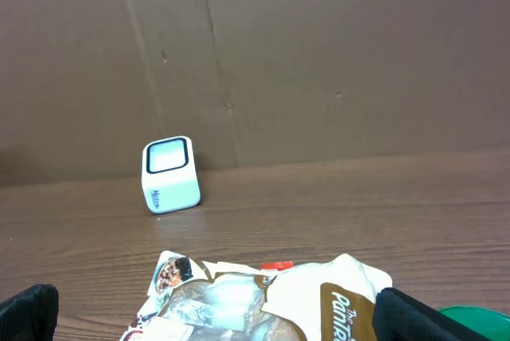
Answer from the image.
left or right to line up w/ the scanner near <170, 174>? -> Easy: left.
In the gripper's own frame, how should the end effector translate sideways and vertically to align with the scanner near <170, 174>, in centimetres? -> Go 7.8 centimetres left and 13.7 centimetres down.
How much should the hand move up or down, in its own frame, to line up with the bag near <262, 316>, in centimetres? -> It's 13.1 centimetres down in the gripper's frame.
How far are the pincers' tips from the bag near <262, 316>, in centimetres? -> I estimate 18.1 centimetres.
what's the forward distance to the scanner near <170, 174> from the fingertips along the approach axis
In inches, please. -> 16.2 inches along the approach axis.
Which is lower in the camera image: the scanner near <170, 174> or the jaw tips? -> The jaw tips are lower in the camera image.
